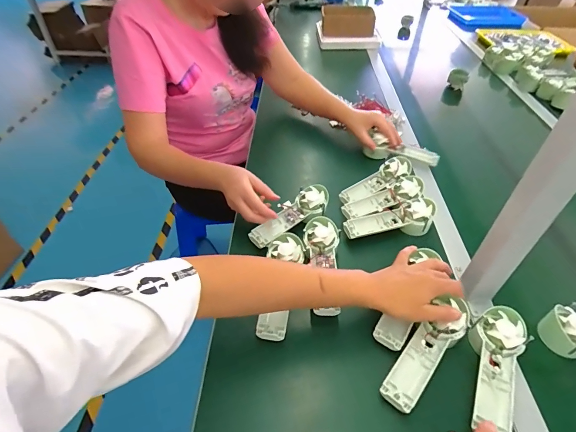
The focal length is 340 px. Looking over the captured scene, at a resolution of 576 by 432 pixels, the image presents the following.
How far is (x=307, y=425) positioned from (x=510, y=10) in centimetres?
205.0

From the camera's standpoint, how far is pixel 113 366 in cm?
30.3

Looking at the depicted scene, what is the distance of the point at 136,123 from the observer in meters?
0.760

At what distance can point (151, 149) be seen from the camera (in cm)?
76.1

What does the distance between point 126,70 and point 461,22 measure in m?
1.496

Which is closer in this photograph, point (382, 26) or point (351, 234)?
point (351, 234)

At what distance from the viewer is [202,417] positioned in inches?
16.84

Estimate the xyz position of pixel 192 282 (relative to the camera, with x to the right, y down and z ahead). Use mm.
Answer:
(-104, 73, 370)

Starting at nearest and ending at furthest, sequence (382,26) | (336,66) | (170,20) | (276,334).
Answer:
(276,334) < (170,20) < (336,66) < (382,26)

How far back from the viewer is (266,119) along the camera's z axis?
103.9 cm

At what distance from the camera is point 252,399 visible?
0.459 m

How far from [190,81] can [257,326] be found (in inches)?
22.94

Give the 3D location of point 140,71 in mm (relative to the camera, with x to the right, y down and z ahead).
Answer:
(-371, -365, 857)

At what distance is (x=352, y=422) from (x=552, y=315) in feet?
1.106

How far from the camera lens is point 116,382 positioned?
33.5 centimetres

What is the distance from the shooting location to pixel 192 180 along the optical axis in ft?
2.352

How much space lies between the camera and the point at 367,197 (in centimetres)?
70.2

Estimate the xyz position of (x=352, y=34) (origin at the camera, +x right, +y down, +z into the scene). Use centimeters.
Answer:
(25.1, -71.0, 133.1)

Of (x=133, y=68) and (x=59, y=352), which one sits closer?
(x=59, y=352)

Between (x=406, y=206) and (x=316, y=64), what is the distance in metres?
1.061

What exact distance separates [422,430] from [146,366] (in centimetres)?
32.1

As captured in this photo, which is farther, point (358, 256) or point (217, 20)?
point (217, 20)

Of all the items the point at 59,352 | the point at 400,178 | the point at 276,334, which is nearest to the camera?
the point at 59,352
